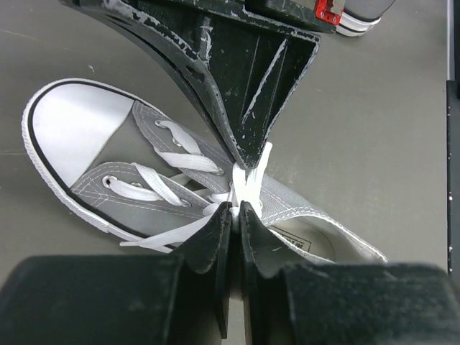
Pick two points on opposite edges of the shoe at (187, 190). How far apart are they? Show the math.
Physical size ≈ 23.7 cm
Edge pixels: (23, 132), (380, 260)
Size in pixels = √((380 − 23)² + (260 − 132)²) = 379 px
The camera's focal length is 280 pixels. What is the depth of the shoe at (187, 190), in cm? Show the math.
Distance = focal length × physical size ÷ size in pixels = 280 × 23.7 ÷ 379 = 17.5 cm
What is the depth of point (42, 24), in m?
0.23
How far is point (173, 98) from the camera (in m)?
0.24
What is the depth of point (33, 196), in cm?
19.6
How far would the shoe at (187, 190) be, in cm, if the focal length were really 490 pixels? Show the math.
Distance = focal length × physical size ÷ size in pixels = 490 × 23.7 ÷ 379 = 30.6 cm
